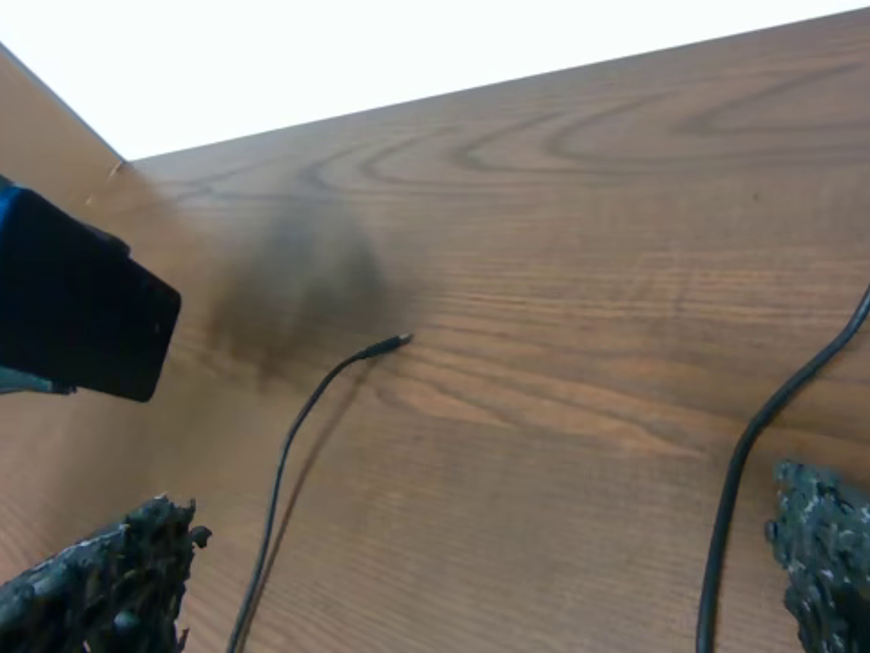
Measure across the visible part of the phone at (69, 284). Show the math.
Real size ≈ 7.2 cm
Opposite edges: (40, 374), (89, 227)
Size in pixels = √((89 - 40)² + (374 - 227)²) = 155 px
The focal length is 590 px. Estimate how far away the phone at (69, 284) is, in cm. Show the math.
Depth = focal length · real size / size in pixels = 590 · 7.2 / 155 = 27.4 cm
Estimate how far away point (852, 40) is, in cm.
38.2
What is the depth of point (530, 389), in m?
0.33
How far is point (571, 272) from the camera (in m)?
0.37
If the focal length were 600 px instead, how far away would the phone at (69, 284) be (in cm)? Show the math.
Depth = focal length · real size / size in pixels = 600 · 7.2 / 155 = 27.9 cm
